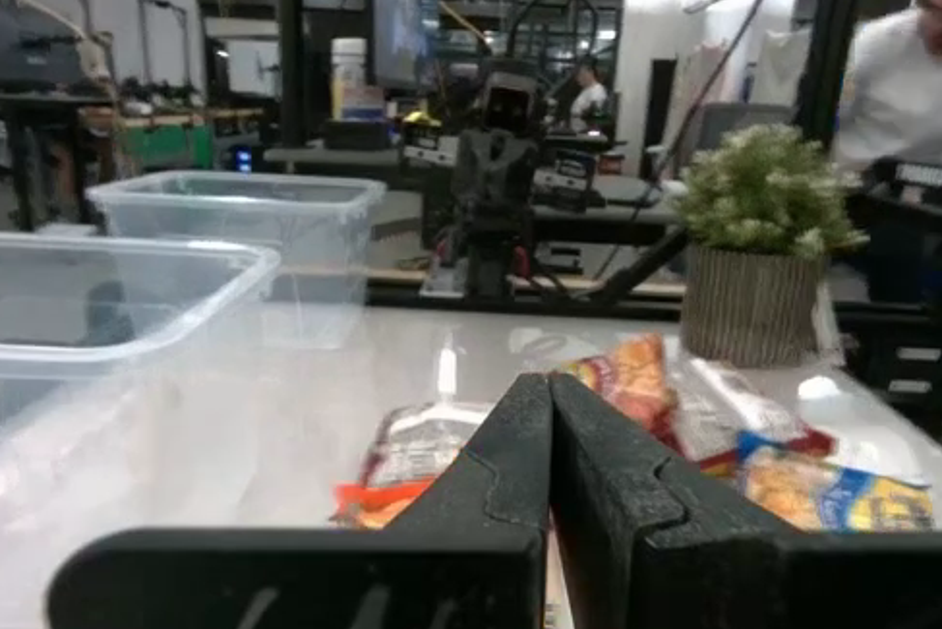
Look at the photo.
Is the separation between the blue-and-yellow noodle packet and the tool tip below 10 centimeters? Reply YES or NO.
NO

